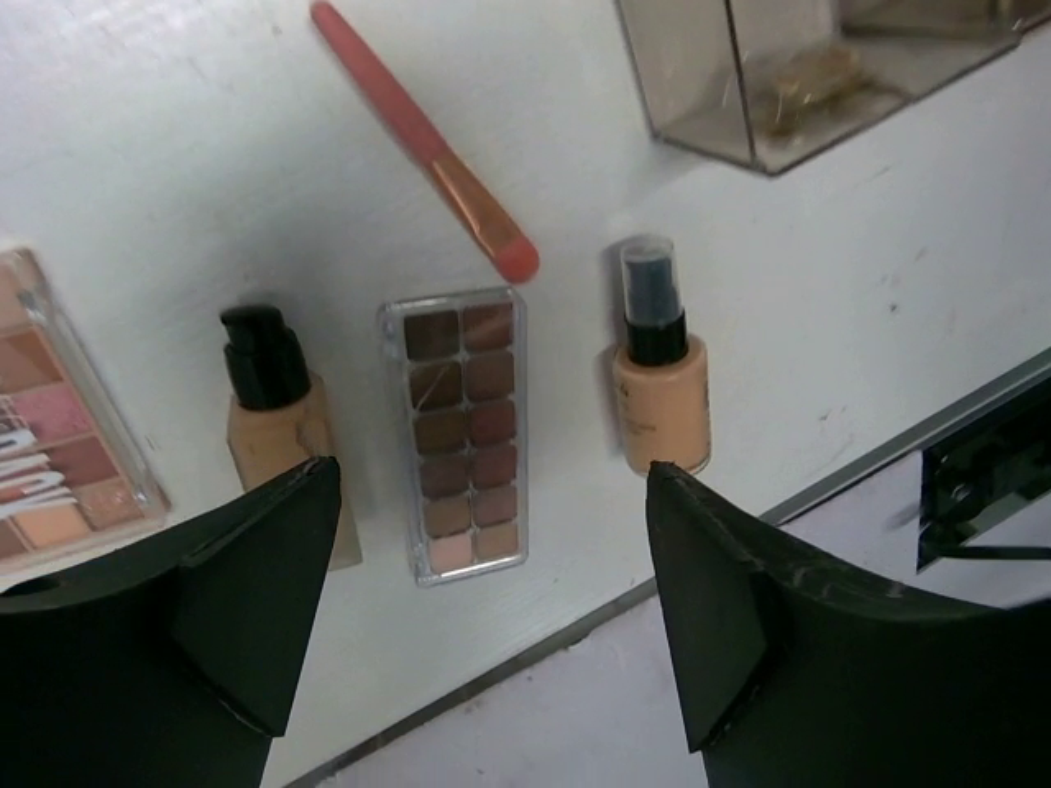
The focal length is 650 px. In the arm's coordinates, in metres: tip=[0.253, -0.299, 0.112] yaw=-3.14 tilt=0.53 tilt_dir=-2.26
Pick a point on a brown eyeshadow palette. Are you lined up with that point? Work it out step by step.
Brown eyeshadow palette: pixel (454, 345)
Going straight down, the gripper lands at: (406, 329)
Error right in the image ≈ 0.016 m
Error up in the image ≈ -0.009 m
Image right, in the arm's axes = (cos(yaw), sin(yaw)) = (cos(-3.14), sin(-3.14)) = (-1.000, -0.002)
Image up, in the arm's axes = (-sin(yaw), cos(yaw)) = (0.002, -1.000)
Move = error right × image right + error up × image up = 0.016 × (-1.000, -0.002) + (-0.009) × (0.002, -1.000) = (-0.016, 0.009) m
New position = tip + move = (0.253, -0.299) + (-0.016, 0.009) = (0.237, -0.290) m
Distance to move = √((-0.016)² + 0.009²) = 0.018 m
Lined up (within 0.02 m)? 0.018 < 0.02, so yes
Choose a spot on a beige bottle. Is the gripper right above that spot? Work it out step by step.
Beige bottle: pixel (662, 361)
Going straight down, the gripper lands at: (406, 329)
Error right in the image ≈ 0.090 m
Error up in the image ≈ -0.016 m
Image right, in the arm's axes = (cos(yaw), sin(yaw)) = (cos(-3.14), sin(-3.14)) = (-1.000, -0.002)
Image up, in the arm's axes = (-sin(yaw), cos(yaw)) = (0.002, -1.000)
Move = error right × image right + error up × image up = 0.090 × (-1.000, -0.002) + (-0.016) × (0.002, -1.000) = (-0.090, 0.016) m
New position = tip + move = (0.253, -0.299) + (-0.090, 0.016) = (0.163, -0.283) m
Distance to move = √((-0.090)² + 0.016²) = 0.091 m
Lined up (within 0.02 m)? 0.091 ≥ 0.02, so no
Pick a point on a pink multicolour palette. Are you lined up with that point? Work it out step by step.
Pink multicolour palette: pixel (78, 485)
Going straight down, the gripper lands at: (406, 329)
Error right in the image ≈ -0.115 m
Error up in the image ≈ -0.041 m
Image right, in the arm's axes = (cos(yaw), sin(yaw)) = (cos(-3.14), sin(-3.14)) = (-1.000, -0.002)
Image up, in the arm's axes = (-sin(yaw), cos(yaw)) = (0.002, -1.000)
Move = error right × image right + error up × image up = -0.115 × (-1.000, -0.002) + (-0.041) × (0.002, -1.000) = (0.115, 0.041) m
New position = tip + move = (0.253, -0.299) + (0.115, 0.041) = (0.368, -0.258) m
Distance to move = √(0.115² + 0.041²) = 0.122 m
Lined up (within 0.02 m)? 0.122 ≥ 0.02, so no
